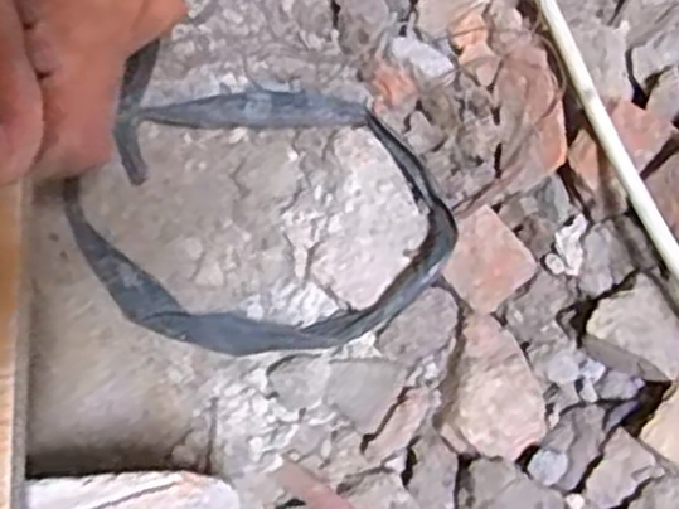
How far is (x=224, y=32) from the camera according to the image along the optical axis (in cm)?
45.0

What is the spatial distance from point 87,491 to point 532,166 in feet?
0.723

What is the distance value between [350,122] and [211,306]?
100 millimetres

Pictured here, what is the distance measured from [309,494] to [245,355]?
63mm

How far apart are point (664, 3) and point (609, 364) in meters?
0.180

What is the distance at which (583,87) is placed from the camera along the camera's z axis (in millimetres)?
394

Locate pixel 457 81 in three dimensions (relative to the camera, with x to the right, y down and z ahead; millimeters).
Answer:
(55, -81, 425)

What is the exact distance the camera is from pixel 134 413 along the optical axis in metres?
0.411

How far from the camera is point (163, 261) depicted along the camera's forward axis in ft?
1.397

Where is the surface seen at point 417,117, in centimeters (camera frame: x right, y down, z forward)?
(3.7, -6.3, 42.4)

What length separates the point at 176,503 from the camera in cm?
32.3

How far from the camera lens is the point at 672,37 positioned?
1.372 ft

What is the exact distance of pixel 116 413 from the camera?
0.411 meters

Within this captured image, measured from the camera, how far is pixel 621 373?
39.8 cm

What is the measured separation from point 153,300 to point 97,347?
0.028m

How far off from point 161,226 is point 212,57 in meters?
0.083

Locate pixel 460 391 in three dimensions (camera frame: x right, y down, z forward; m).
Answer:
(0.051, 0.057, 0.384)

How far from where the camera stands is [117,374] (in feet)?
1.356
